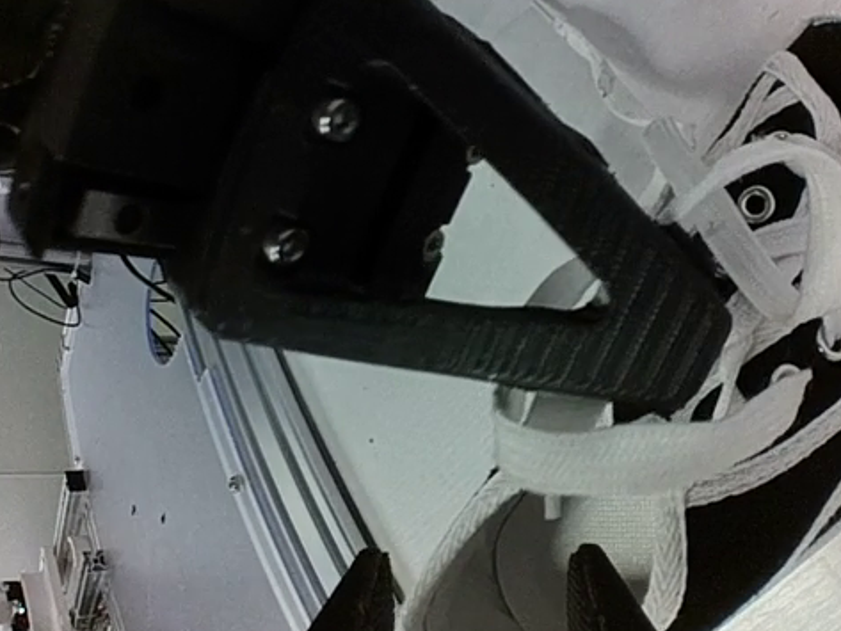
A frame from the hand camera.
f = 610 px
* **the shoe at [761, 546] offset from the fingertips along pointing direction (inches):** 0.5
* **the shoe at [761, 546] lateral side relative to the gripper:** right
